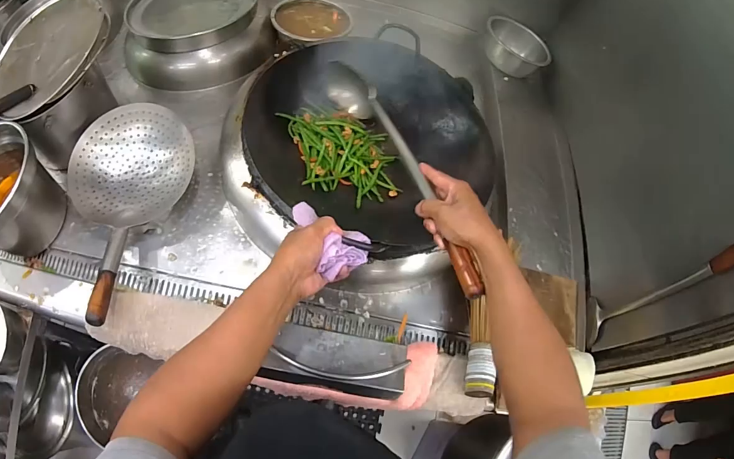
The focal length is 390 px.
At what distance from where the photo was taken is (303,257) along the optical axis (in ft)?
1.45

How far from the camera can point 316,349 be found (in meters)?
0.57

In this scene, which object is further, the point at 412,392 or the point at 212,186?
the point at 212,186

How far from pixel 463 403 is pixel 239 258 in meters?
0.47

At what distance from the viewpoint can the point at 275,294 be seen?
41.5cm

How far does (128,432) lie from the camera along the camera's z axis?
26.5 cm

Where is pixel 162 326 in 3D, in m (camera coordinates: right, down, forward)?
(-0.322, 0.149, 0.535)

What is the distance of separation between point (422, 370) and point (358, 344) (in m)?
0.12

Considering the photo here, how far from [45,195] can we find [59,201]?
0.193 feet

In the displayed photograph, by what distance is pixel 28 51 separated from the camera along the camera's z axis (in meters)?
0.49

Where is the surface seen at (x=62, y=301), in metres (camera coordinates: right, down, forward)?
(-0.523, 0.109, 0.506)

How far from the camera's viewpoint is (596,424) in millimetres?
1307

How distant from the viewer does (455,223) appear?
47.6 centimetres

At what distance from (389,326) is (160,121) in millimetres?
583

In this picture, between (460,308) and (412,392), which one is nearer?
(412,392)

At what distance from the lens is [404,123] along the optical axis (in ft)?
2.56

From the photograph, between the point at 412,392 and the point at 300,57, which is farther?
the point at 300,57

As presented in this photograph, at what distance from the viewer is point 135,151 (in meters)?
0.66

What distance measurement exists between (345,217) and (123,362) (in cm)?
61.4

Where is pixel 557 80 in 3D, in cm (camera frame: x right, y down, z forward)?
(53.5, -41.8, 91.3)

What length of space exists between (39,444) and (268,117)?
94.4 cm
